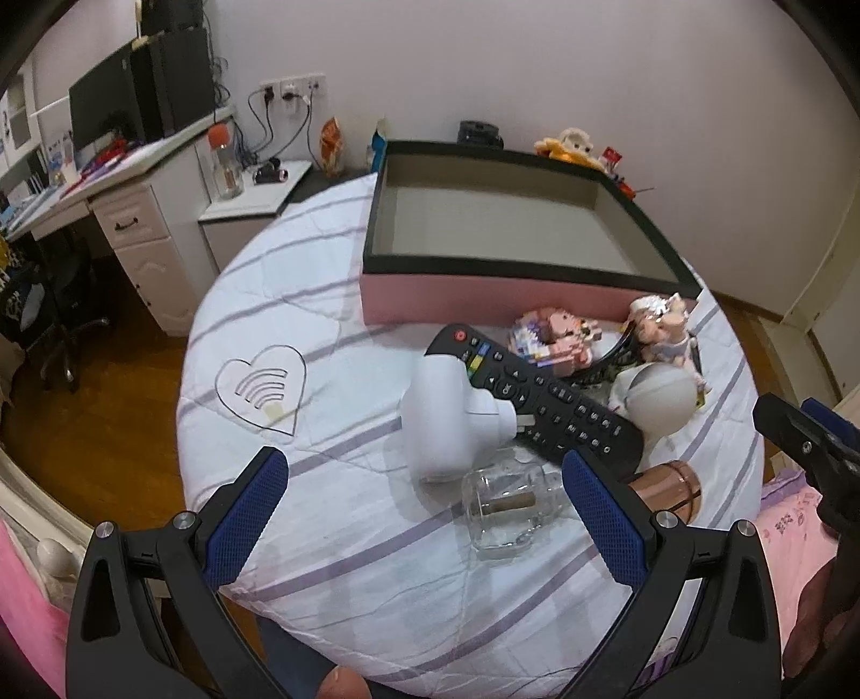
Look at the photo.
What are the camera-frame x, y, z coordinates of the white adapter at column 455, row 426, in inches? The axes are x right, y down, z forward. 0.6, 1.2, 5.6
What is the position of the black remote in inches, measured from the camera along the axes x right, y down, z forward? 3.4, 1.5, 7.0
